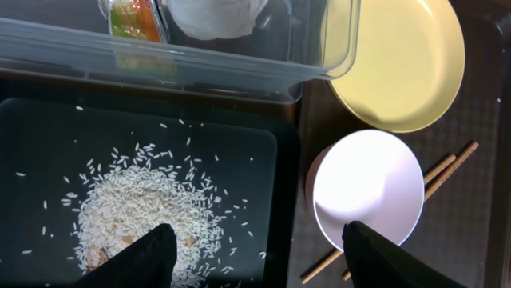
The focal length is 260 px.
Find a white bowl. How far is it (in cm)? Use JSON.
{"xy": [368, 188], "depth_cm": 28.8}
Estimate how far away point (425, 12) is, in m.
0.308
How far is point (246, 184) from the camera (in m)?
0.262
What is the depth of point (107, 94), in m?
0.225
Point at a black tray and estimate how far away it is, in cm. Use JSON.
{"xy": [43, 124], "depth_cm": 22.1}
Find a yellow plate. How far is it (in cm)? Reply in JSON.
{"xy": [398, 87], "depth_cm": 30.3}
